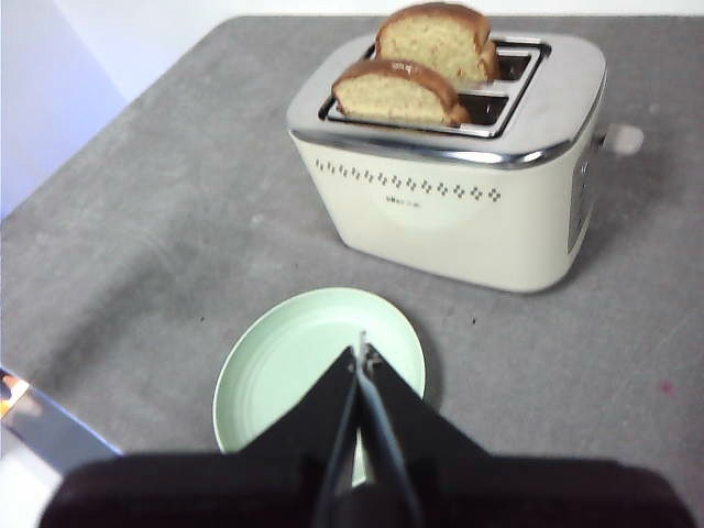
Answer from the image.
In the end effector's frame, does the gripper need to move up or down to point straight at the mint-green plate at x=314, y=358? down
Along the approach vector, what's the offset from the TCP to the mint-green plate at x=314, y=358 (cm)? 30.5 cm
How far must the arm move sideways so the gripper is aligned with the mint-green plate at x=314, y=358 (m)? left 0.045 m
